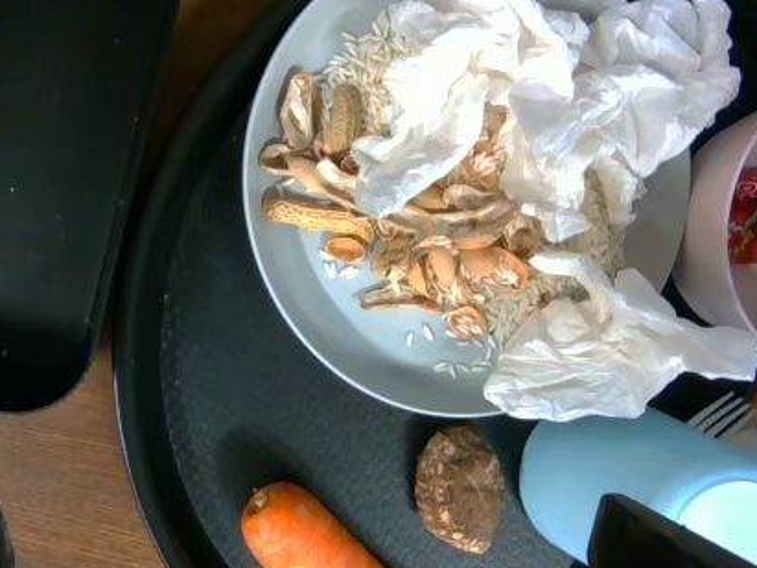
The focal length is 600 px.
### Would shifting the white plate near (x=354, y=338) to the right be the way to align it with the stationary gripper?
Nope

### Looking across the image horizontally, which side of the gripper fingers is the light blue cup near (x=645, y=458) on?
Right

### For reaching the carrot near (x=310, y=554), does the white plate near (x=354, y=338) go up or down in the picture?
Down

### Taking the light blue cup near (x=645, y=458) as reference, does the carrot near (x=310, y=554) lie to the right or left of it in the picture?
Left

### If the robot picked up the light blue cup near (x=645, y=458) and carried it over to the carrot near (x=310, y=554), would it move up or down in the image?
Down

